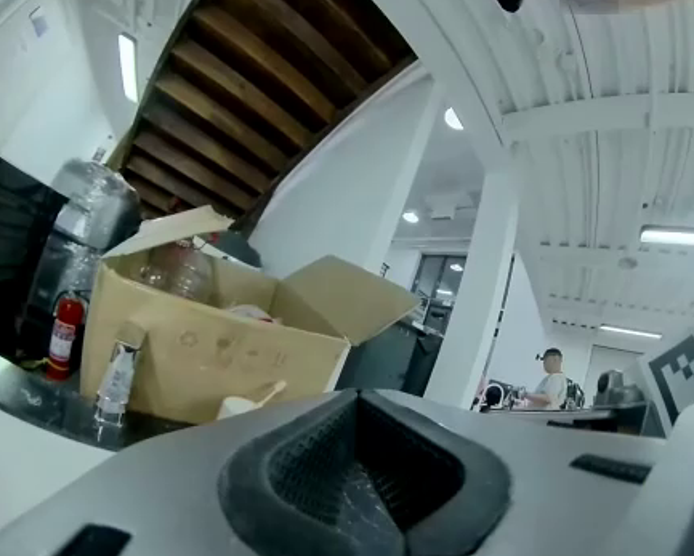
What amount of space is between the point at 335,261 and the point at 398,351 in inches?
24.83

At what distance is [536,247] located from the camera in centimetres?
256.9

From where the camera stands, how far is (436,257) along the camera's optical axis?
7.716 metres

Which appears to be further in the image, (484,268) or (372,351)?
(484,268)

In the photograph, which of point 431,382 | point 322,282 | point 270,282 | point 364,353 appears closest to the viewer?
point 322,282

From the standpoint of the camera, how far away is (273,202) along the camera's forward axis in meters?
2.329

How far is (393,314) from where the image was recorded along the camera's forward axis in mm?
657

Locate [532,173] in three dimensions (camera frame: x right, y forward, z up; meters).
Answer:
(1.641, 1.698, 0.917)

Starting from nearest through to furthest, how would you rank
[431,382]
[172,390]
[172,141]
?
1. [172,390]
2. [431,382]
3. [172,141]

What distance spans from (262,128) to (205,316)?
5.740ft

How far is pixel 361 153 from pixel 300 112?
611mm

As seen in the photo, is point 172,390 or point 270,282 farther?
point 270,282

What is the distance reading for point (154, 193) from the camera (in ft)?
5.885

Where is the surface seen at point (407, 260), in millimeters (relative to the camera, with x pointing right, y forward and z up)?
(2108, 8170, 609)

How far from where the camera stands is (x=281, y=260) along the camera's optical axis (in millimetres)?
1537

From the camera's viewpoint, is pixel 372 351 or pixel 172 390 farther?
pixel 372 351

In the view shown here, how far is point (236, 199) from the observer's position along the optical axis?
6.611 feet

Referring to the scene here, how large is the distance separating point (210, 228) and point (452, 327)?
1.428 metres

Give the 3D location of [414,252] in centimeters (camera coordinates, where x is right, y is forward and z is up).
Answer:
(235.6, 821.5, 89.7)

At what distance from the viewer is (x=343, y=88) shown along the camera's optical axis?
1362 millimetres

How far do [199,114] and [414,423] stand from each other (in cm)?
205.1

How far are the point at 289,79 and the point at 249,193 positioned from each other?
106.2 centimetres

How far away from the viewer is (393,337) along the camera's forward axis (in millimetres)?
1238
